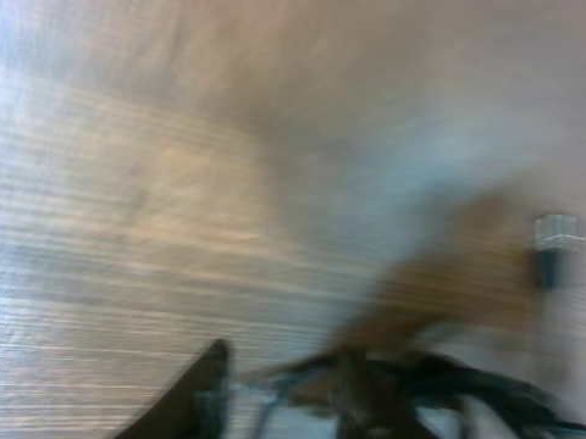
The camera sees the surface at column 147, row 29 at a depth of 10.5cm.
The distance separating the surface at column 453, row 149 and the surface at column 78, row 332 is roughly 14.5cm.
In this image, the depth of the surface at column 276, row 309 is roughly 14.6cm.
Measured from the camera, the surface at column 136, row 185 is 11.7cm away.
Of the surface at column 453, row 149 and the surface at column 117, row 206, the lower depth value goes to the surface at column 117, row 206.
The surface at column 116, row 355 has a depth from the camera of 13.3cm.
In camera coordinates, the surface at column 78, row 332 has a depth of 12.6cm.
